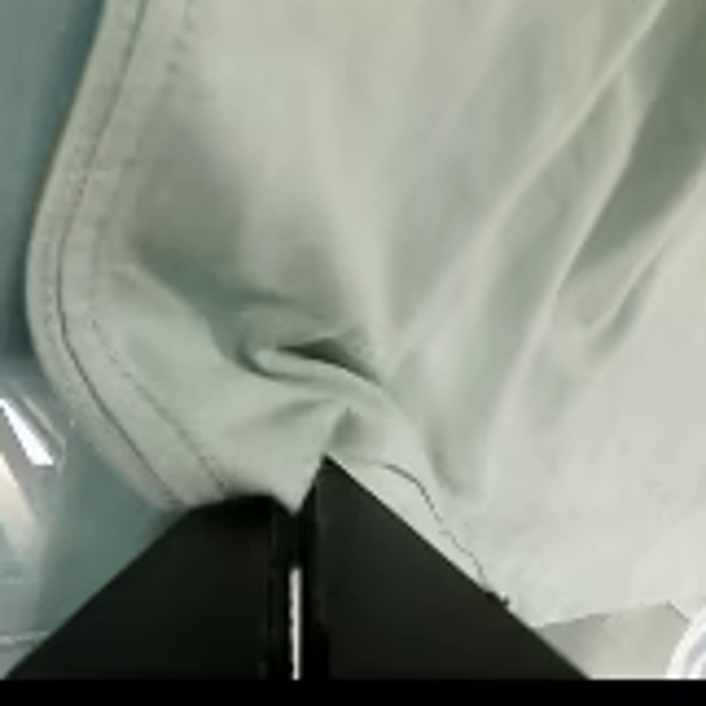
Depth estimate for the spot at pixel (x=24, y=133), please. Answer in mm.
122 millimetres
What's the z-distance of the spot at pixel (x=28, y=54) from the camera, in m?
0.117 metres
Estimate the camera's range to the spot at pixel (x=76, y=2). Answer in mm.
117 millimetres
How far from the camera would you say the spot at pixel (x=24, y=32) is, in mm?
115 millimetres
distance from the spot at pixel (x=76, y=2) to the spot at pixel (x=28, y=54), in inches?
0.3 inches
